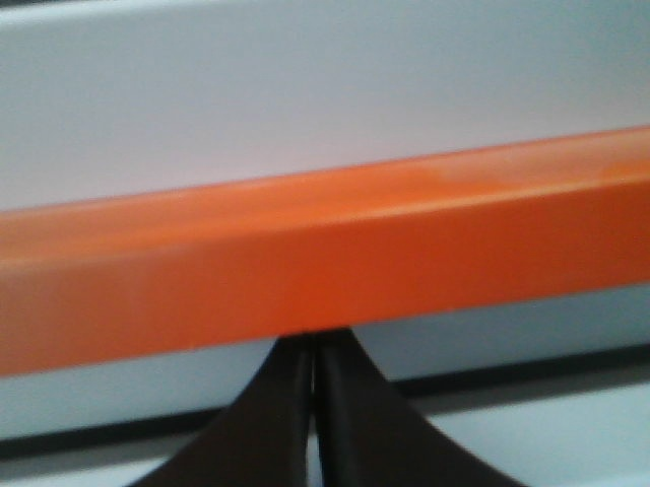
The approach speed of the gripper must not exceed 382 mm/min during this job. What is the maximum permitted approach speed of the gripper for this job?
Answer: The maximum permitted approach speed is 382 mm/min.
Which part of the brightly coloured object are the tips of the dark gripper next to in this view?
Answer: Its lower edge
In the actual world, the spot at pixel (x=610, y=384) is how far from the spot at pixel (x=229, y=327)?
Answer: approximately 12.9cm
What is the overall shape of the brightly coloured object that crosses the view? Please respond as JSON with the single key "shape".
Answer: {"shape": "long straight bar"}
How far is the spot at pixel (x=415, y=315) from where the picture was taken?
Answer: approximately 9.0cm
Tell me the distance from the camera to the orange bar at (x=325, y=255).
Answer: approximately 8.6cm
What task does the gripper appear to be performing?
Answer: Approaching or contacting an orange object
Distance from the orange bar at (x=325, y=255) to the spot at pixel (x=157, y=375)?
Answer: approximately 7.9cm
